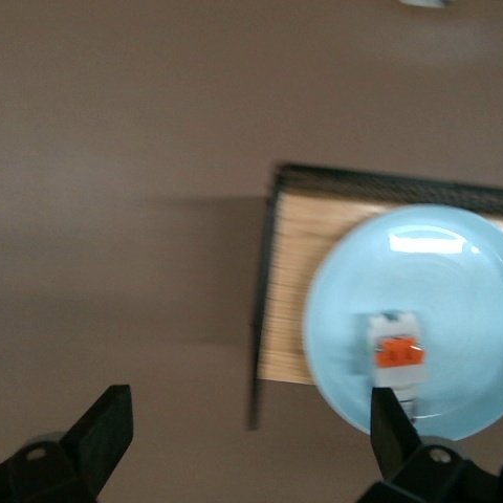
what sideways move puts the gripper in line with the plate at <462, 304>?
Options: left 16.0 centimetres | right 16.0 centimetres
right 16.0 centimetres
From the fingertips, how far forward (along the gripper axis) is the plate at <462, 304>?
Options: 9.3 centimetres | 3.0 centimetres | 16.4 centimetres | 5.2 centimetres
16.4 centimetres
